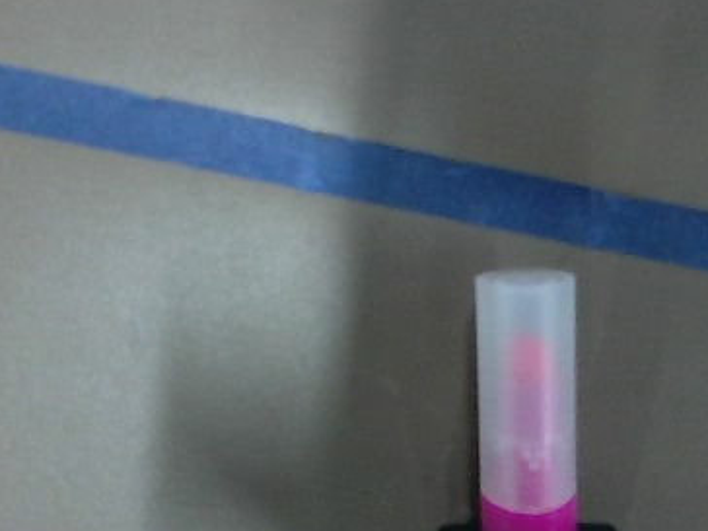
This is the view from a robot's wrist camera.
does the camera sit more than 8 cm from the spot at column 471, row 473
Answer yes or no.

yes

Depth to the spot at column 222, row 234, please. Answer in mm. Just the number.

151

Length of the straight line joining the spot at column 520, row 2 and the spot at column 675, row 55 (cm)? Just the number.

2.8

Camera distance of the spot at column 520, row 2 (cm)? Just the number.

14.4

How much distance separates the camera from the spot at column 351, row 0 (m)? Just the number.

0.145

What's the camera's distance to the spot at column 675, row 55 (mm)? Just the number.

145

